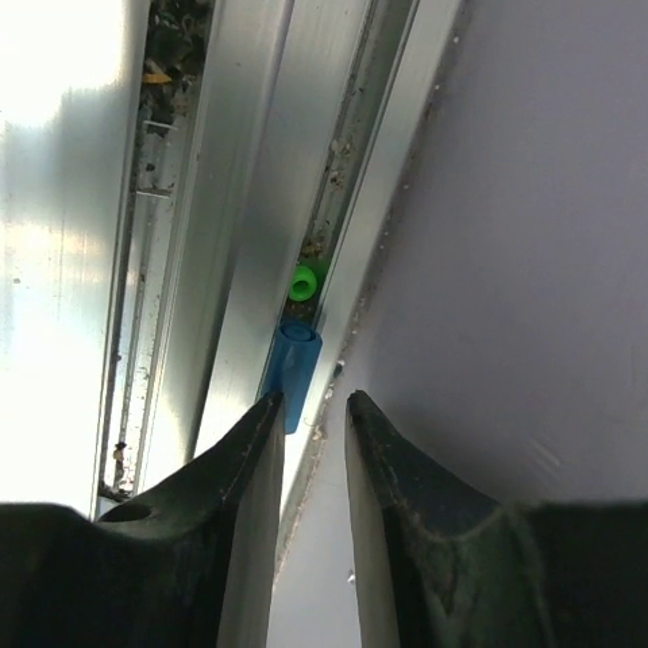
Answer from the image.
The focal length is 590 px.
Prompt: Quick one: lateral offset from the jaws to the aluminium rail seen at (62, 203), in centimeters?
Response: left 3.8 cm

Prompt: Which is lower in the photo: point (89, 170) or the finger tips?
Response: the finger tips

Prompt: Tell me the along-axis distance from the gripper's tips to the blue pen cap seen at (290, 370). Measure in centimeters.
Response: 0.7 cm

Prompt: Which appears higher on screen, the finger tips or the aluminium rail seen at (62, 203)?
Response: the aluminium rail seen at (62, 203)

